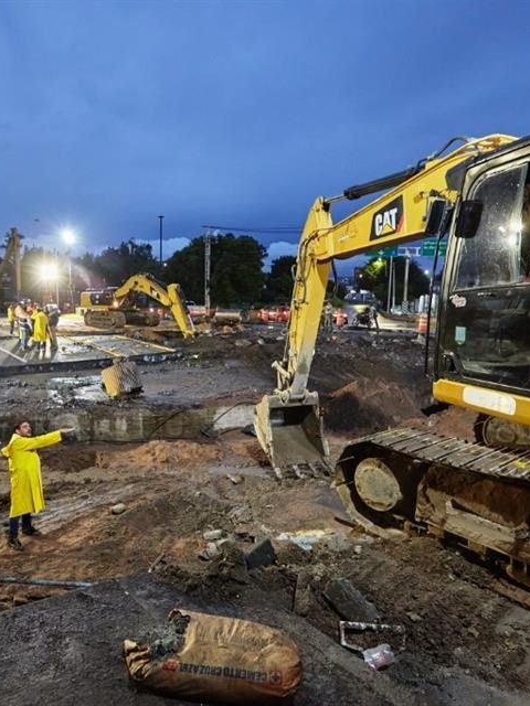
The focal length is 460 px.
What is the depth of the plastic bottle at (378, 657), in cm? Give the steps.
Edges: (364, 662), (394, 652)
Actual size ≈ 19.0 cm
Apparent size = √((394 − 364)² + (662 − 652)²) = 32 px
Distance = focal length × actual size ÷ apparent size = 460 × 19.0 ÷ 32 = 273.1 cm
